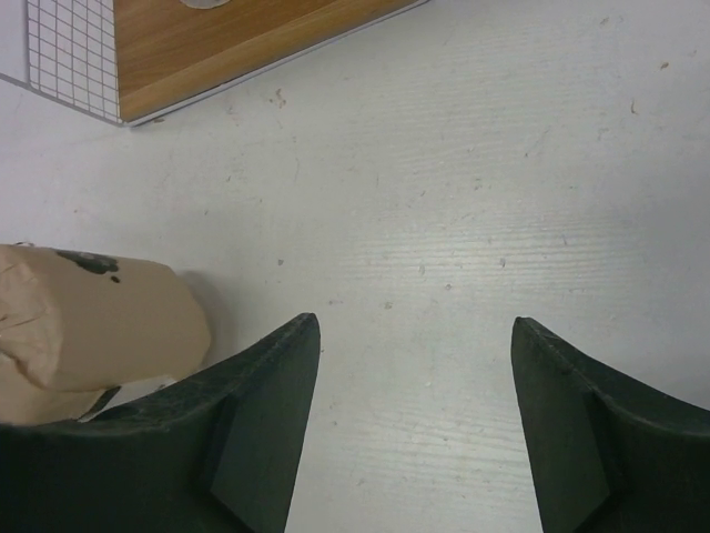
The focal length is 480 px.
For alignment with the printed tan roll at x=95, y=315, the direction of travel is left.
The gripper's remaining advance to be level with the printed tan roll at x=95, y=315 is 0.06 m.
